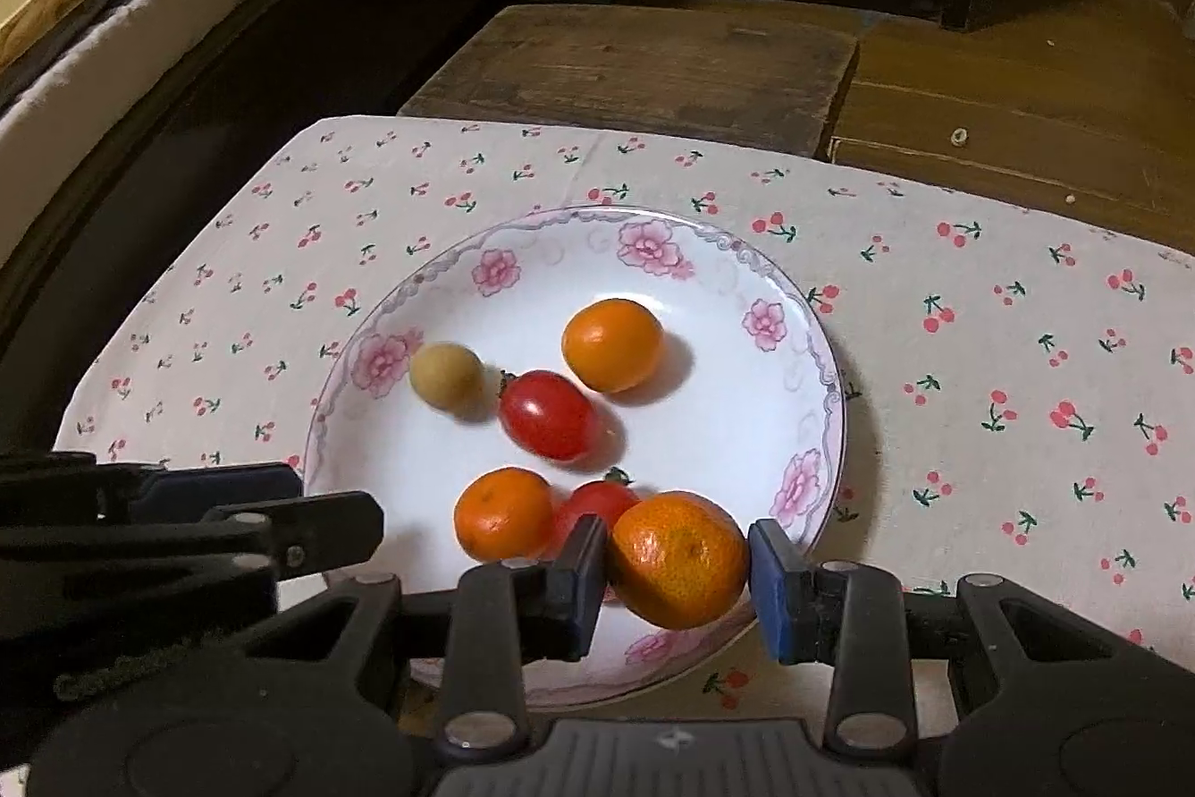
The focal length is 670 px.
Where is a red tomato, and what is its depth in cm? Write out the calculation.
Pixel: (546, 412)
Opposite edges: (500, 393), (597, 436)
Size in pixels = sqrt((597 - 500)^2 + (436 - 393)^2) = 106 px
Real size ≈ 3.7 cm
Depth = focal length * real size / size in pixels = 670 * 3.7 / 106 = 23.4 cm
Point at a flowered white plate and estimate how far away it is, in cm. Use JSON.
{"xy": [736, 420], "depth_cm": 23.0}
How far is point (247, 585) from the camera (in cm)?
8.9
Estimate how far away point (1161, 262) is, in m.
0.244
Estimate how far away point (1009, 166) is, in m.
0.667
